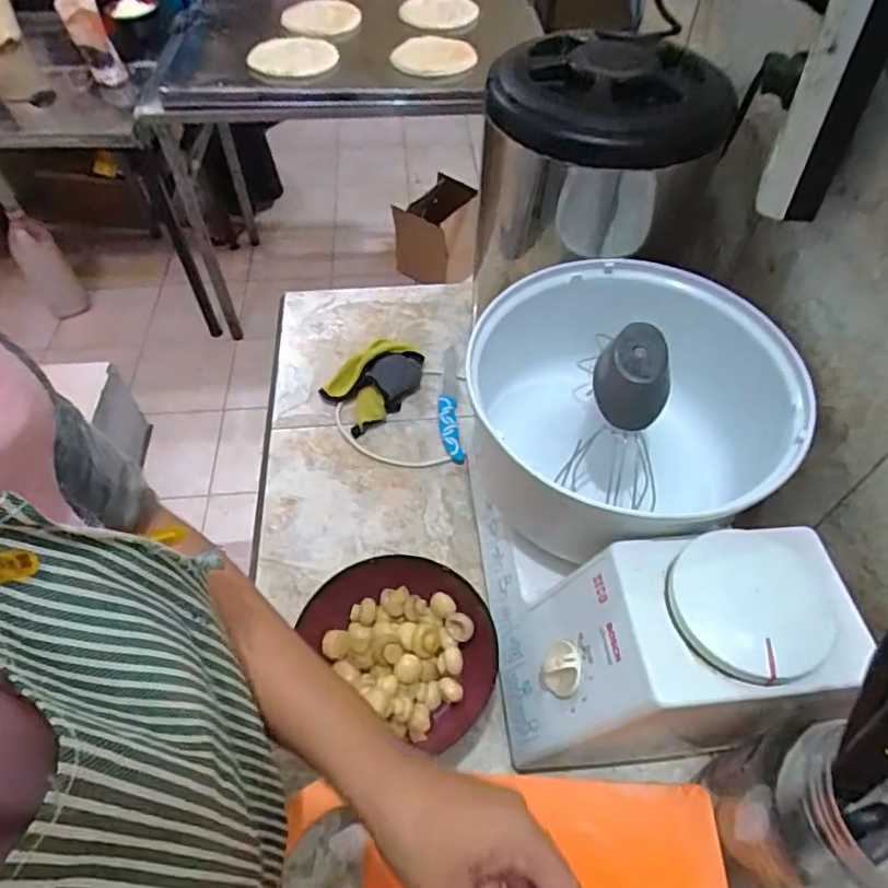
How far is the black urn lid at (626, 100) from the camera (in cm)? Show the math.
Endpoints: (484, 97), (737, 111)
Actual size ≈ 22.6 cm
Apparent size = √((737 − 484)² + (111 − 97)²) = 253 px
Focal length ≈ 610 px
Distance from the camera = focal length × actual size / apparent size = 610 × 22.6 / 253 = 54.5 cm
